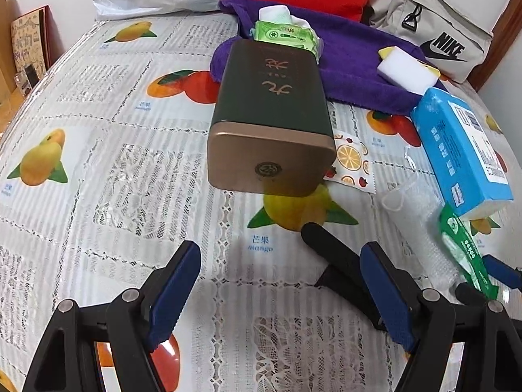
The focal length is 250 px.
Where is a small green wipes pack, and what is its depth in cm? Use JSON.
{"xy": [284, 35], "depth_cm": 24.6}
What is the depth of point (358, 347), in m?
0.14
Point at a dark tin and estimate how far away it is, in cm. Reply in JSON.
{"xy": [271, 124], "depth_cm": 14.5}
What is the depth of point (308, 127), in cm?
15.1
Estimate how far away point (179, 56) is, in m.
0.26
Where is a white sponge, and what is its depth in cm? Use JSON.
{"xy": [405, 69], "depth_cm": 29.2}
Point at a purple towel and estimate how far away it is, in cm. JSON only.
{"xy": [361, 68], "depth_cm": 33.3}
